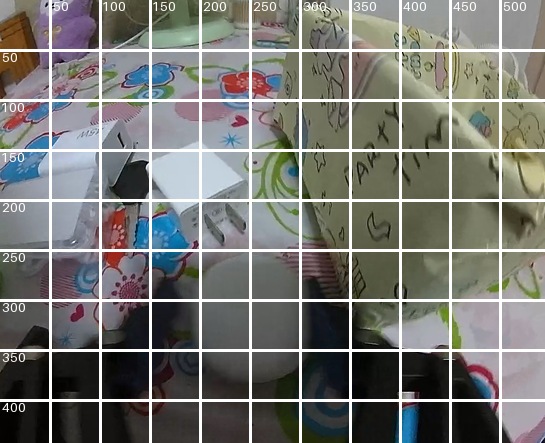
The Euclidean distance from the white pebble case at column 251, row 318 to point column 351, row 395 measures 4.8 cm.
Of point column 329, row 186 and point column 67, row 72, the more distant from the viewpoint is point column 67, row 72.
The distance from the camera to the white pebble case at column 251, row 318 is 9.9 cm.
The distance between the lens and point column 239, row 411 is 9.1 cm.
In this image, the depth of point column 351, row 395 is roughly 6.5 cm.
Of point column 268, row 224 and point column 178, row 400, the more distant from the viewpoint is point column 268, row 224.
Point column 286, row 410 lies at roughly 9.3 cm from the camera.
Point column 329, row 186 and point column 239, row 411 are 10.1 cm apart.
